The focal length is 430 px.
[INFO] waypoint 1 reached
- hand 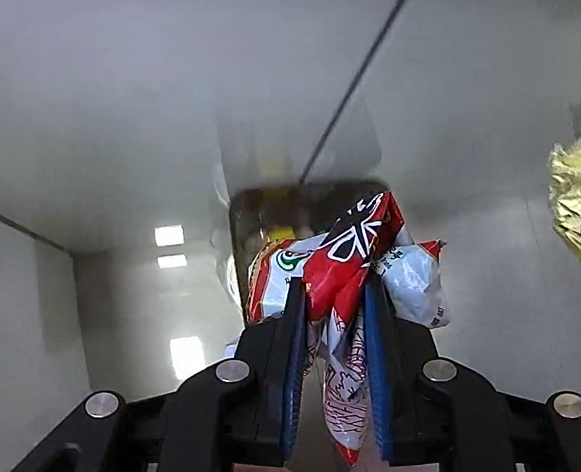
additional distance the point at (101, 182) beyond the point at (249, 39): 0.179 metres
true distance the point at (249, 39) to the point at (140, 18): 0.061 metres
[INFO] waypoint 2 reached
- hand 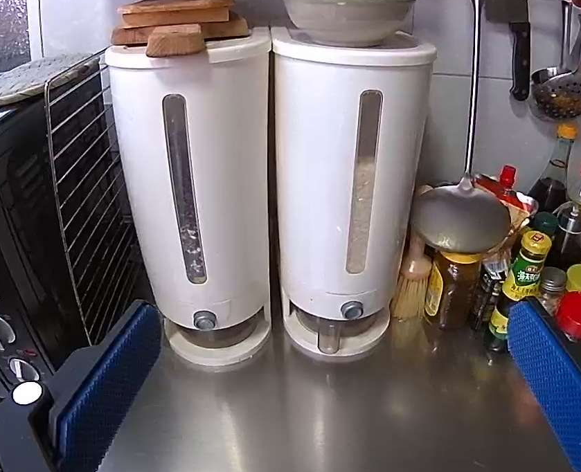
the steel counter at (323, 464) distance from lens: 0.424 metres
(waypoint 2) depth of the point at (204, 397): 0.504 metres
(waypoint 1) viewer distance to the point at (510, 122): 0.397 metres
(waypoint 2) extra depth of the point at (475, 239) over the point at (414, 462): 0.064 metres
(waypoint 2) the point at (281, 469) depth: 0.421 metres
